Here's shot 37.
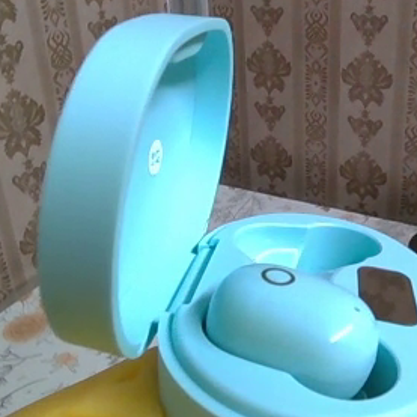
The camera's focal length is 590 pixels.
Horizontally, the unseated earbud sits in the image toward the right.
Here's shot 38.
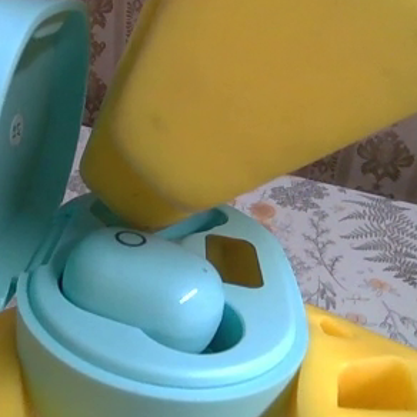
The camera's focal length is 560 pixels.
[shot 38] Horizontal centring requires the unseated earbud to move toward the right.
